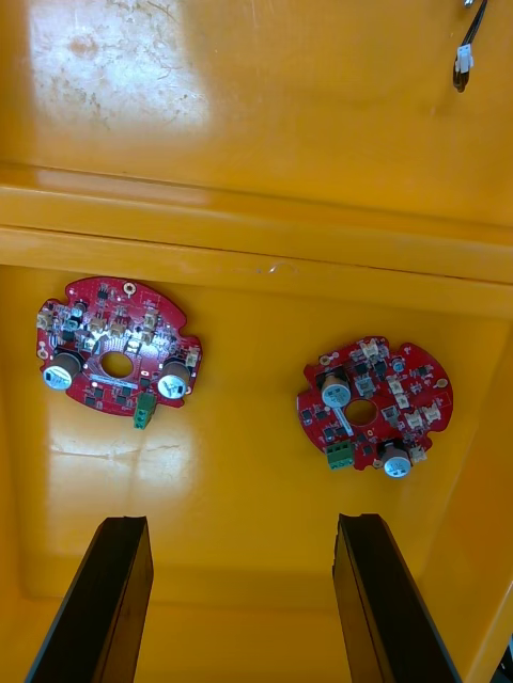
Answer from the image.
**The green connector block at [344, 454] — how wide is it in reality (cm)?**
1.7

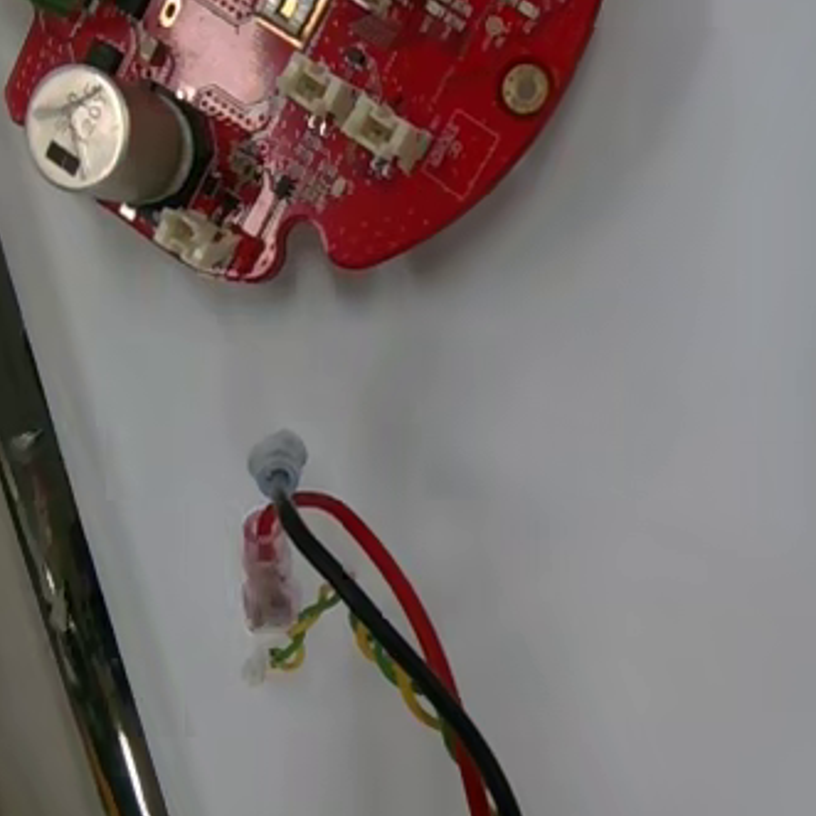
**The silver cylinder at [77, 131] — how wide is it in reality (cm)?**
1.5

